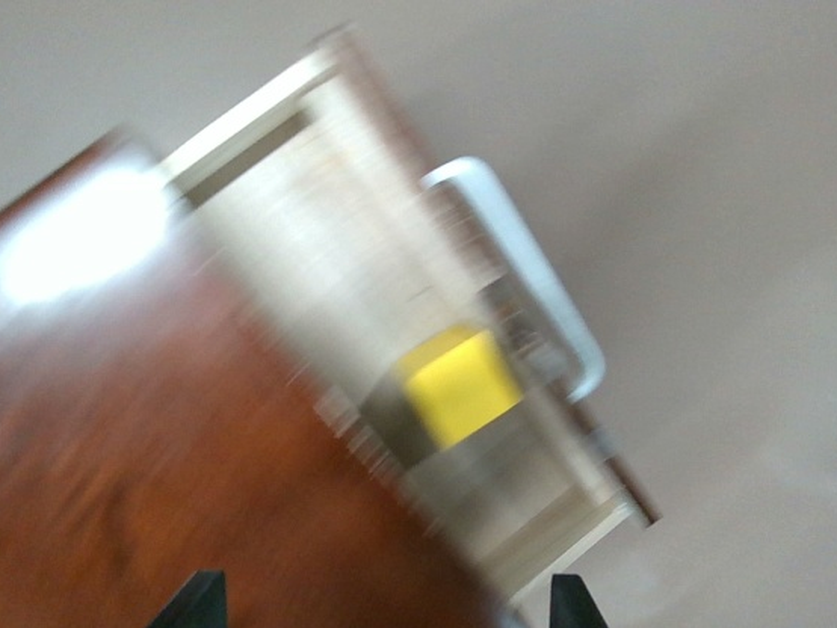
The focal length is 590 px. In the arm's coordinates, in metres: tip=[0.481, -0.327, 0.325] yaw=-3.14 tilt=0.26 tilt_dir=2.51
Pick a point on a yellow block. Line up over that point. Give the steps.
Yellow block: pixel (457, 378)
Where the gripper would land: (351, 438)
Gap right in the picture ~ 0.075 m
Gap up in the picture ~ 0.004 m
Picture right, in the arm's axes = (cos(yaw), sin(yaw)) = (cos(-3.14), sin(-3.14)) = (-1.000, -0.002)
Picture up, in the arm's axes = (-sin(yaw), cos(yaw)) = (0.002, -1.000)
Move = gap right * picture right + gap up * picture up = 0.075 * (-1.000, -0.002) + 0.004 * (0.002, -1.000) = (-0.075, -0.004) m
New position = tip + move = (0.481, -0.327) + (-0.075, -0.004) = (0.406, -0.331) m
Length of the move = sqrt((-0.075)**2 + (-0.004)**2) = 0.075 m
Lined up to begin with (within 0.02 m)? 0.075 >= 0.02, so no
